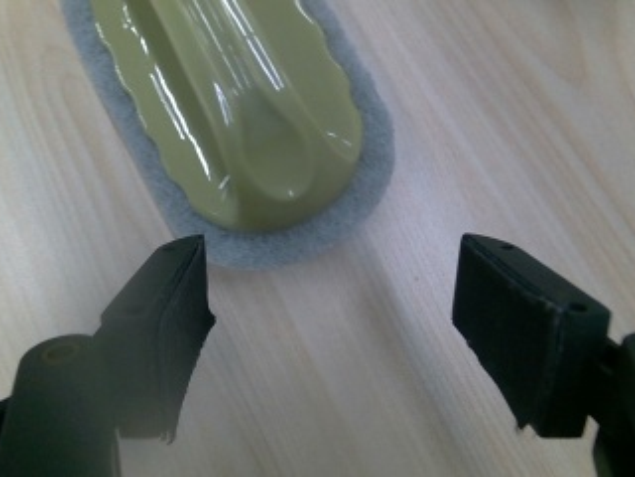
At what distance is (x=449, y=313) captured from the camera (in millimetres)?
154

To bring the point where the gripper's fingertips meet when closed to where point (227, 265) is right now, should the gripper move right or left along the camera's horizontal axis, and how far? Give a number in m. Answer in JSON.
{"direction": "left", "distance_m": 0.033}

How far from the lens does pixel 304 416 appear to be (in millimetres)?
150

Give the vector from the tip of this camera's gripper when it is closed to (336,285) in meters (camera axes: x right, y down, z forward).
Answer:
(0.004, 0.010, 0.041)

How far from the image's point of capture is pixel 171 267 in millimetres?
84

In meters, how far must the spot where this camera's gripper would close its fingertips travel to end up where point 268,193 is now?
0.03

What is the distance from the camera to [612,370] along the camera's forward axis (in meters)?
0.07

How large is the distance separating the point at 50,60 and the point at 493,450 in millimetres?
214

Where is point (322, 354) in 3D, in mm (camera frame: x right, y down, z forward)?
(1, 41, 152)

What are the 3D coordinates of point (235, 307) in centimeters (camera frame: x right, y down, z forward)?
(-3.0, 2.4, 15.2)

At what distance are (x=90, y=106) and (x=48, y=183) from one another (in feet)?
0.11

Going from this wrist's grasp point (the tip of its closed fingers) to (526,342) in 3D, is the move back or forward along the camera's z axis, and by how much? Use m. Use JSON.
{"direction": "back", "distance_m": 0.036}

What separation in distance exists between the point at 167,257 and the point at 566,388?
76 millimetres

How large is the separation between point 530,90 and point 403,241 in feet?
0.24

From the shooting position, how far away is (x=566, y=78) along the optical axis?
0.528 ft

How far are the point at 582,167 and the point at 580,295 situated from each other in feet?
0.34

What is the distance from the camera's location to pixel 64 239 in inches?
5.94

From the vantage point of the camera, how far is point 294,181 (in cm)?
12.7

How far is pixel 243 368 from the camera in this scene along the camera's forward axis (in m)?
0.15

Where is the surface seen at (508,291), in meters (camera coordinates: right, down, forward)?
(0.036, 0.010, 0.082)

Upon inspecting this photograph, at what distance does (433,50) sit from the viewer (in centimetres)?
16.1

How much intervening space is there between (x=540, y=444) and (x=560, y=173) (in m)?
0.09
